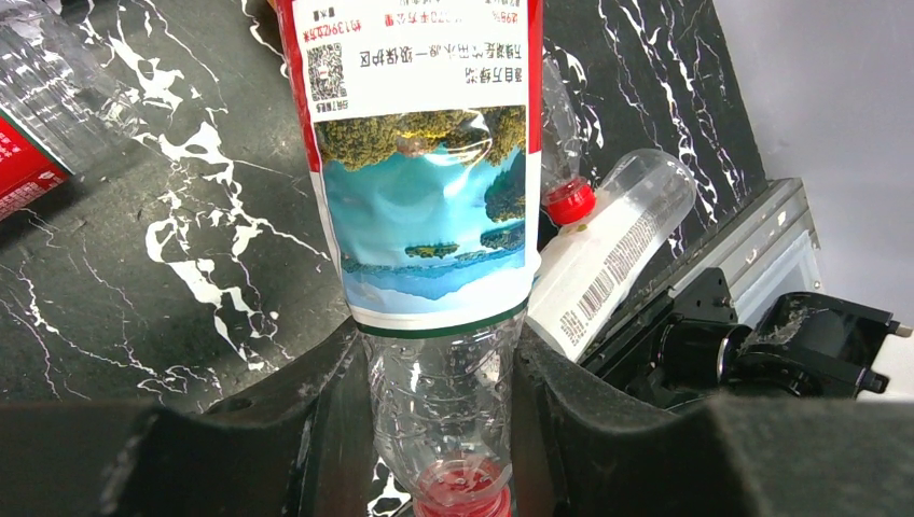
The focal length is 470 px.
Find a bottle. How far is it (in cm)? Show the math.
Position in the image: (620, 225)
Opposite edges: (560, 211), (639, 271)
Span in the image = √((639 - 560)² + (271 - 211)²) = 99 px
Actual span ≈ 6.5 cm
Distance from the camera = focal length × actual span / span in the image = 470 × 6.5 / 99 = 30.9 cm
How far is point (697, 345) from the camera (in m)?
0.378
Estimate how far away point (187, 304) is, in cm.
23.4
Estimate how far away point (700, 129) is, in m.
0.447
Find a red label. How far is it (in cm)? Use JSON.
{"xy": [32, 175], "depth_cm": 16.9}
